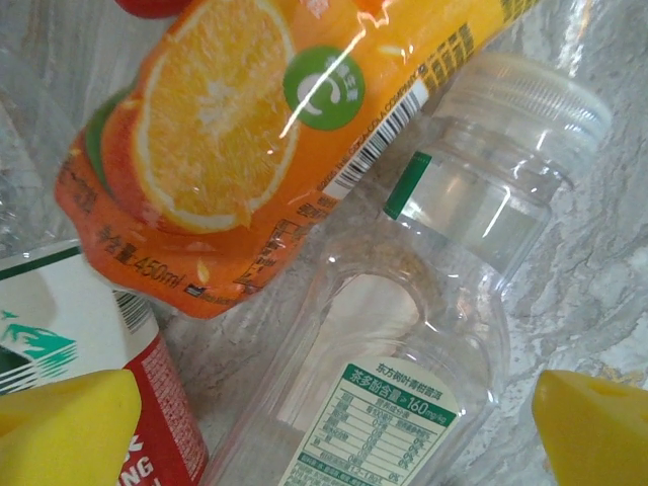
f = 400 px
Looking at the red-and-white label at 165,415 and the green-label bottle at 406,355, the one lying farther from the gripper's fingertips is the red-and-white label.
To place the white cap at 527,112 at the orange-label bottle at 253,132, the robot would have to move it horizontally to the left in the image.
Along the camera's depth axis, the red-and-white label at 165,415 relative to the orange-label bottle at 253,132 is farther.
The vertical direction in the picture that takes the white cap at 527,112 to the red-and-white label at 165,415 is down.
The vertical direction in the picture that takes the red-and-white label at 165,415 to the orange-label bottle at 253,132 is up.
